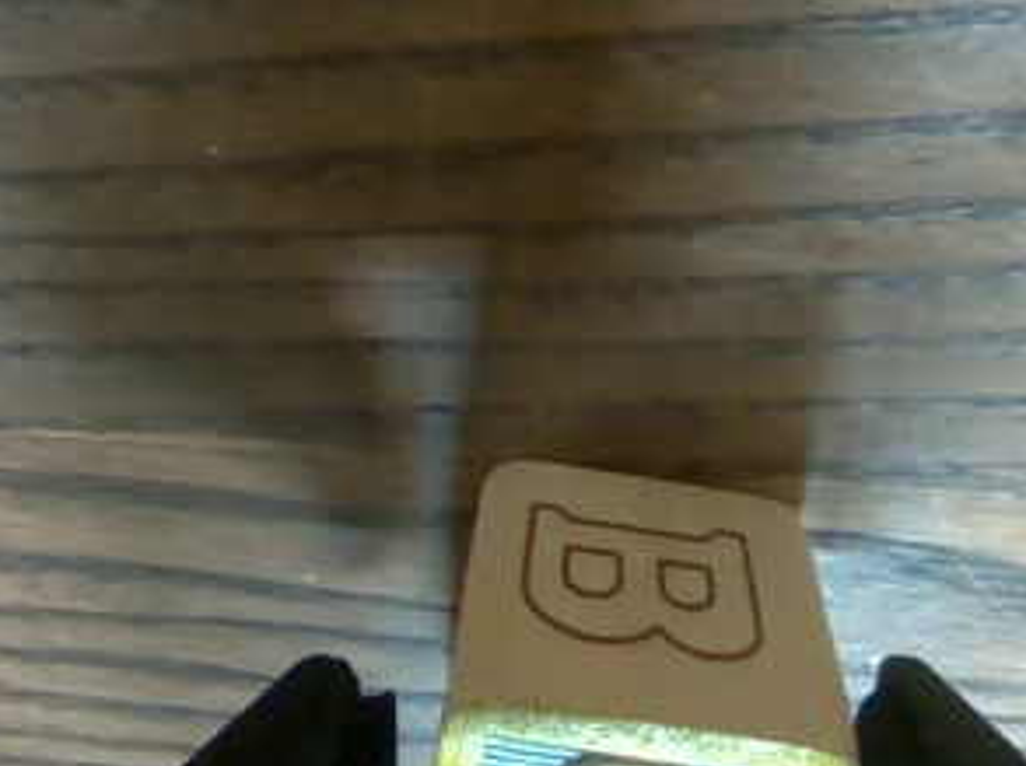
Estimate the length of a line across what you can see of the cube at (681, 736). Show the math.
Actual span ~ 2.8 cm
Opposite edges: (451, 700), (852, 763)
Span in pixels = sqrt((852 - 451)**2 + (763 - 700)**2) = 406 px
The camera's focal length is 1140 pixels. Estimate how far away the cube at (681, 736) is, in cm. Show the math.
Depth = focal length * actual span / span in pixels = 1140 * 2.8 / 406 = 7.9 cm
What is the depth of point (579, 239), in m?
0.095
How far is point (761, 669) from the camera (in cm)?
8.4
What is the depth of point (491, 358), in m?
0.100
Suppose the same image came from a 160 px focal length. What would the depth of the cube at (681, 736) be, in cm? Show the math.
Depth = focal length * actual span / span in pixels = 160 * 2.8 / 406 = 1.1 cm
